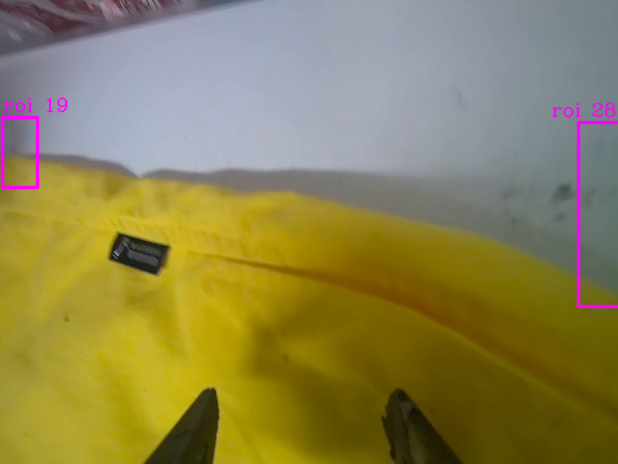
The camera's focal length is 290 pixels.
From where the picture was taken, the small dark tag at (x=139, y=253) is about 14.0cm away.
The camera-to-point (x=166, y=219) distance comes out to 13.8cm.
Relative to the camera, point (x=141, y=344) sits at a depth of 12.5cm.
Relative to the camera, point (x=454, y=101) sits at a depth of 13.3cm.
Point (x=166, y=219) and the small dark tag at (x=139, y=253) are 2.1cm apart.
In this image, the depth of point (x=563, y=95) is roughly 12.2cm.
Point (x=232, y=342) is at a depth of 11.9cm.
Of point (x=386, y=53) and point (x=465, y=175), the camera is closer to point (x=465, y=175).
